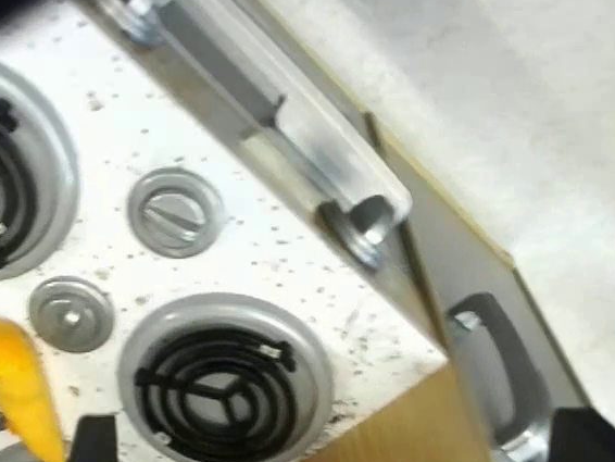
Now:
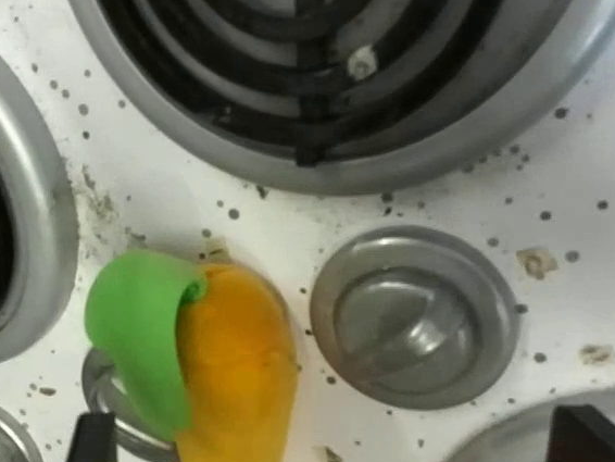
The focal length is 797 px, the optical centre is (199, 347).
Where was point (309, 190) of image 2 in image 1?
[8, 277]
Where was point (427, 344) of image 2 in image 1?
[73, 319]
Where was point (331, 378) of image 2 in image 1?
[56, 352]
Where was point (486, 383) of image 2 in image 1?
[110, 327]
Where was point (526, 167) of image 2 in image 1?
[79, 242]
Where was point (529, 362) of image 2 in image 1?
[121, 313]
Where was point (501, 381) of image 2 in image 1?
[115, 324]
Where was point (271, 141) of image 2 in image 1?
out of view
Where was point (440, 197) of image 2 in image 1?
[57, 262]
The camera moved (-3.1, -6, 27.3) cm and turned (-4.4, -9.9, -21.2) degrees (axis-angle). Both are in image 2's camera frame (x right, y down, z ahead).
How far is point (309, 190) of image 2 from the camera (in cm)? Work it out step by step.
Match in image 1: (8, 277)
Lens distortion: small
Corrected for the turn = (8, 277) rotated by (4.4, 9.9, 21.2) degrees = (193, 179)
Shift in x = 193 − 309 = -116 px
Pixels from centre = 193 − 199 = -6 px
Depth = (focal length × move right − pixels from centre × move ahead) / shift = (797 × (-3.1) − (-6) × 27.3) / (-116) = (-2470.7 − (-163.8)) / (-116) = -2306.9 / (-116) = 19.9 cm
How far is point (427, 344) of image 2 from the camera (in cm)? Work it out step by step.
Match in image 1: (73, 319)
Lens distortion: small
Corrected for the turn = (73, 319) rotated by (4.4, 9.9, 21.2) degrees = (238, 241)
Shift in x = 238 − 427 = -189 px
Pixels from centre = 238 − 199 = 39 px
Depth = (focal length × move right − pixels from centre × move ahead) / shift = (797 × (-3.1) − 39 × 27.3) / (-189) = (-2470.7 − 1064.7) / (-189) = -3535.4 / (-189) = 18.7 cm
